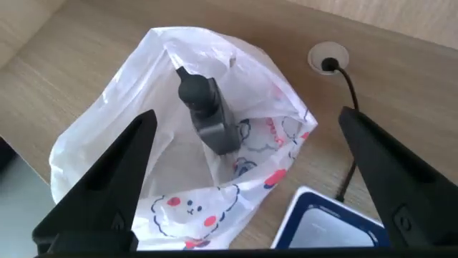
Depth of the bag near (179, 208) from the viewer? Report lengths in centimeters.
23.6 cm
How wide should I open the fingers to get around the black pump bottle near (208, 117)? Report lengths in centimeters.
4.0 cm
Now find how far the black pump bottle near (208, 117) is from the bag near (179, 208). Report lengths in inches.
3.8 in
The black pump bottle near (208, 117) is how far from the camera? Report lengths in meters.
0.243 m
